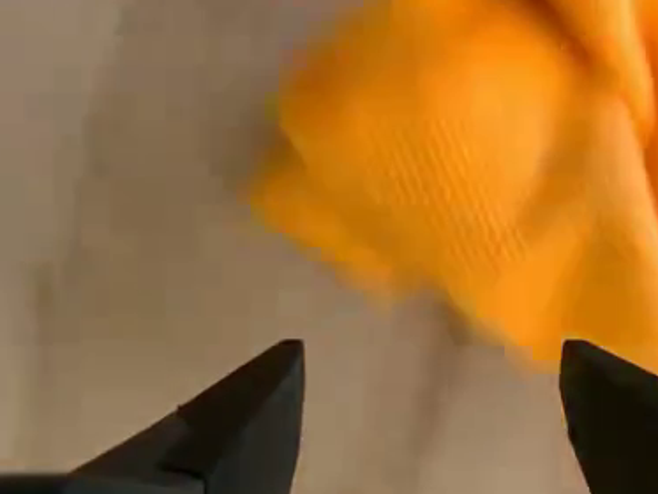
What's the distance from my viewpoint to the surface at <242, 237> (cm)?
13.2
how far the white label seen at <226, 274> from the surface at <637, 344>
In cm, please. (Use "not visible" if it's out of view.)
not visible
Camera distance of the cloth seen at <480, 182> (cm)? (Use "not visible" if it's out of view.)
12.1
How far away from the viewer does the surface at <355, 397> sit (cm)?
14.4
